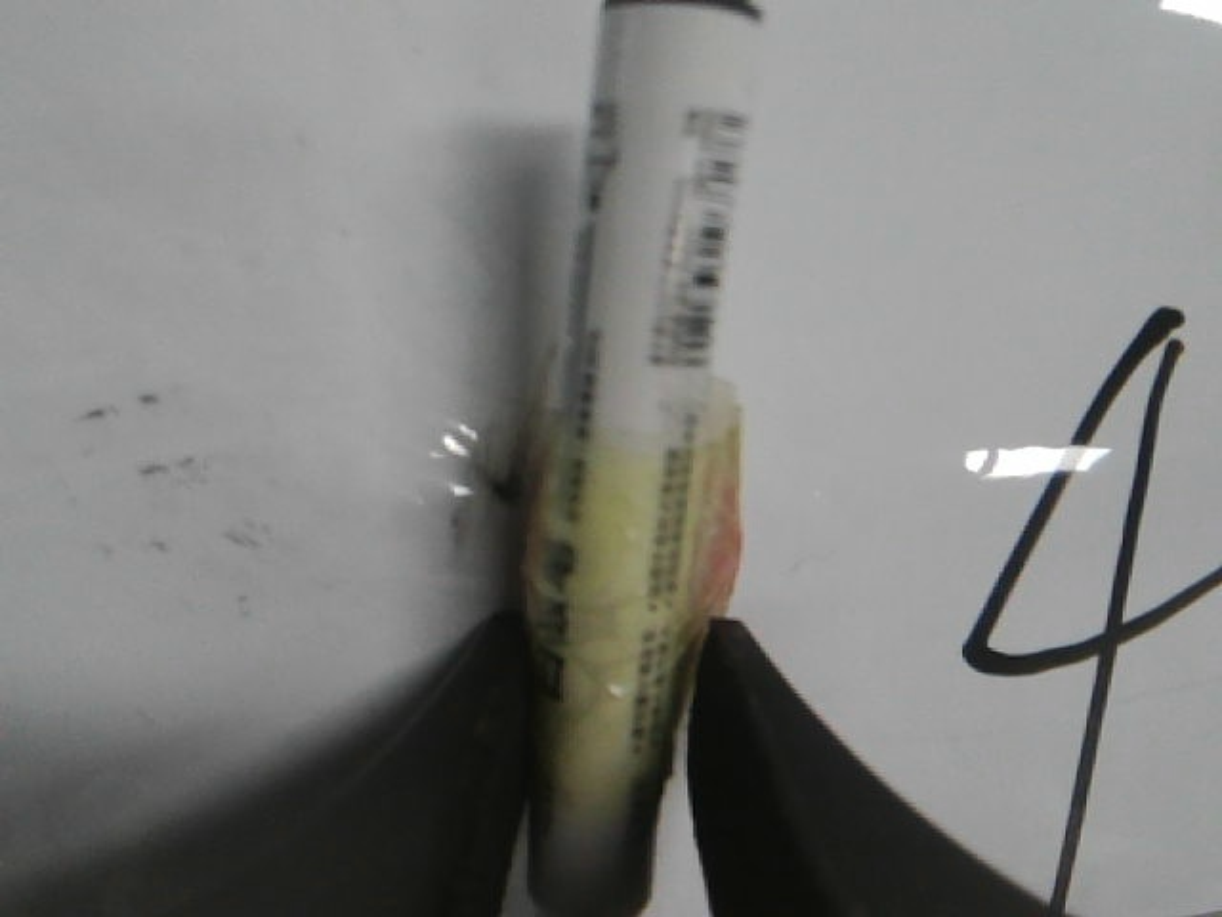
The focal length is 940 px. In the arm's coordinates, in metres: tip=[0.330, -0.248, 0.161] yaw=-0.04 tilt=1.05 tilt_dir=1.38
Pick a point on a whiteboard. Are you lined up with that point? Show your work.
Whiteboard: at (287, 218)
Spot straight below the gripper: (609, 688)
Gap right in the image ≈ -0.049 m
Gap up in the image ≈ 0.042 m
Image right, in the arm's axes = (cos(yaw), sin(yaw)) = (cos(-0.04), sin(-0.04)) = (0.999, -0.040)
Image up, in the arm's axes = (-sin(yaw), cos(yaw)) = (0.040, 0.999)
Move = gap right * image right + gap up * image up = -0.049 * (0.999, -0.040) + 0.042 * (0.040, 0.999) = (-0.047, 0.044) m
New position = tip + move = (0.330, -0.248) + (-0.047, 0.044) = (0.283, -0.204) m
Distance to move = sqrt((-0.047)^2 + 0.044^2) = 0.064 m
Lined up (within 0.02 m)? 0.064 >= 0.02, so no
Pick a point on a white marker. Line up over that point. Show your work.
White marker: at (634, 526)
Spot straight below the gripper: (609, 688)
Gap right in the image ≈ -0.007 m (measured parallel to the ground, though from here the point appears right of the landing spot)
Gap up in the image ≈ 0.004 m
Image right, in the arm's axes = (cos(yaw), sin(yaw)) = (cos(-0.04), sin(-0.04)) = (0.999, -0.040)
Image up, in the arm's axes = (-sin(yaw), cos(yaw)) = (0.040, 0.999)
Move = gap right * image right + gap up * image up = -0.007 * (0.999, -0.040) + 0.004 * (0.040, 0.999) = (-0.007, 0.004) m
New position = tip + move = (0.330, -0.248) + (-0.007, 0.004) = (0.323, -0.244) m
Distance to move = sqrt((-0.007)^2 + 0.004^2) = 0.008 m
Lined up already (within 0.02 m)? 0.008 < 0.02, so yes
